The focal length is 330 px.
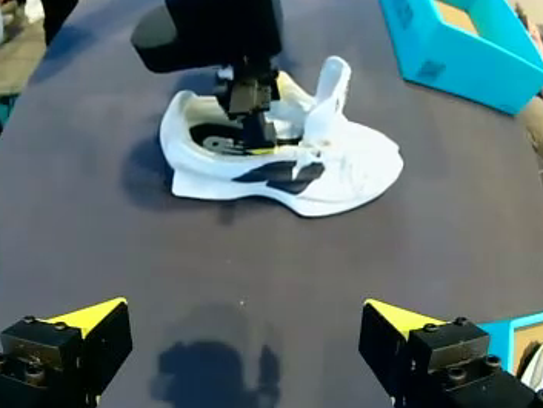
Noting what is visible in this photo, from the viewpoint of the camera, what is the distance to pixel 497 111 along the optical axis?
0.532 m

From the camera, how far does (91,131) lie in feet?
1.278

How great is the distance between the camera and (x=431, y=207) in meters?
0.424

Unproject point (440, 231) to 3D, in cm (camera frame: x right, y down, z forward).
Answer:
(23.9, 4.1, 41.2)

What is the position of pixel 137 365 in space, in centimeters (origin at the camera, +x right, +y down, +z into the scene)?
(-14.2, 17.9, 30.1)

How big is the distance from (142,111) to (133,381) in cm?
34.7

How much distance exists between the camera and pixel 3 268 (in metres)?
0.304

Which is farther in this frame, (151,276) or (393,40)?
(393,40)

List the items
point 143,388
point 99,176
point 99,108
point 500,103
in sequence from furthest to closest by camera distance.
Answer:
point 500,103 > point 99,108 > point 99,176 > point 143,388

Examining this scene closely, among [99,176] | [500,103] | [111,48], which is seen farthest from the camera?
[500,103]

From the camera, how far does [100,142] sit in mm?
386

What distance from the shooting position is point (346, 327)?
13.81 inches

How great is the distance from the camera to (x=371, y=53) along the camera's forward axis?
0.520 m

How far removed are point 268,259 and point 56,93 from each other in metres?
0.407

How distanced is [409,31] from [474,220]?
1.102 ft

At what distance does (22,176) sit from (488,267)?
0.686 meters

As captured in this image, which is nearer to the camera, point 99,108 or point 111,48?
point 99,108

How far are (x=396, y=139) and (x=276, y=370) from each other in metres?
0.356

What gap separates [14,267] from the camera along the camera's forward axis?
0.308 meters

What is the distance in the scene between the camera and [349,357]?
338 mm

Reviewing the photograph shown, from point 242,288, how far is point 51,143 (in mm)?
328

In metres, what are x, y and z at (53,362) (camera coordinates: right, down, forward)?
(-0.052, 0.040, 0.059)

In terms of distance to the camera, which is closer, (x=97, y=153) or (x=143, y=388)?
(x=143, y=388)
